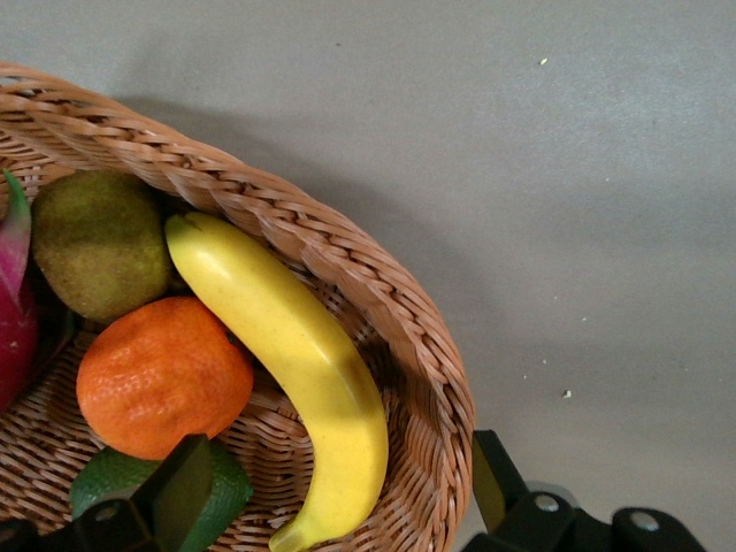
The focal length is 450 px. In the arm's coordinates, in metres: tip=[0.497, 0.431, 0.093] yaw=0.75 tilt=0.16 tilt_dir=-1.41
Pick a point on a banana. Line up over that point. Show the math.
Banana: pixel (293, 362)
Where the gripper would land: (353, 390)
Error right in the picture ~ -0.027 m
Error up in the picture ~ 0.013 m
Picture right, in the arm's axes = (cos(yaw), sin(yaw)) = (cos(0.75), sin(0.75)) = (0.732, 0.682)
Picture up, in the arm's axes = (-sin(yaw), cos(yaw)) = (-0.682, 0.732)
Move = error right * picture right + error up * picture up = -0.027 * (0.732, 0.682) + 0.013 * (-0.682, 0.732) = (-0.029, -0.009) m
New position = tip + move = (0.497, 0.431) + (-0.029, -0.009) = (0.468, 0.422) m
Length of the move = sqrt((-0.029)**2 + (-0.009)**2) = 0.030 m
Lined up before moving (within 0.02 m)? 0.030 >= 0.02, so no
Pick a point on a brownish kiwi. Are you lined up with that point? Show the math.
Brownish kiwi: pixel (101, 242)
Where the gripper would land: (353, 390)
Error right in the picture ~ -0.106 m
Error up in the picture ~ 0.067 m
Picture right, in the arm's axes = (cos(yaw), sin(yaw)) = (cos(0.75), sin(0.75)) = (0.732, 0.682)
Picture up, in the arm's axes = (-sin(yaw), cos(yaw)) = (-0.682, 0.732)
Move = error right * picture right + error up * picture up = -0.106 * (0.732, 0.682) + 0.067 * (-0.682, 0.732) = (-0.123, -0.023) m
New position = tip + move = (0.497, 0.431) + (-0.123, -0.023) = (0.374, 0.408) m
Length of the move = sqrt((-0.123)**2 + (-0.023)**2) = 0.125 m
Lined up (within 0.02 m)? 0.125 >= 0.02, so no
